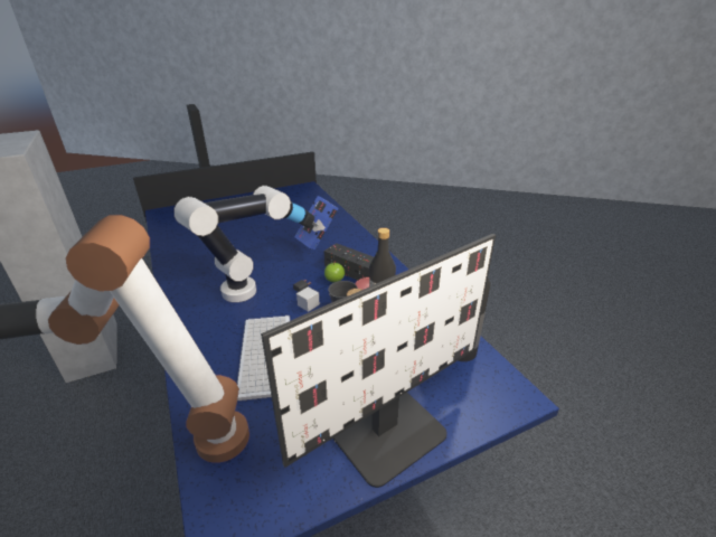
Between the monitor at 376,364 and the cube at 308,299, the distance is 0.56m.
Going straight from the spot at pixel 290,533 to the box at 323,216 covers 1.00m.
The direct distance between the spot at pixel 212,439 and the spot at pixel 181,404 works out to 0.21m.
In this image, the depth of the monitor at 376,364 is roughly 0.79m.
The camera is separated from the cube at 308,299 by 1.31m.
